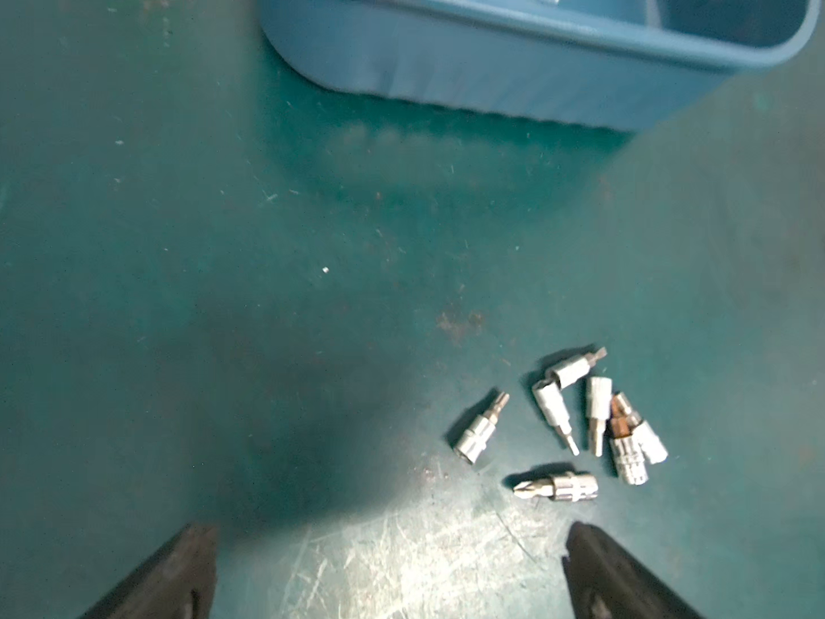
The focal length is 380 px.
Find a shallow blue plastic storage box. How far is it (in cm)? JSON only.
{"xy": [593, 62], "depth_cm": 14.5}
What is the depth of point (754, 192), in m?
0.221
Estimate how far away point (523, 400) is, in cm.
17.3
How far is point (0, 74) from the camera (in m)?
0.143
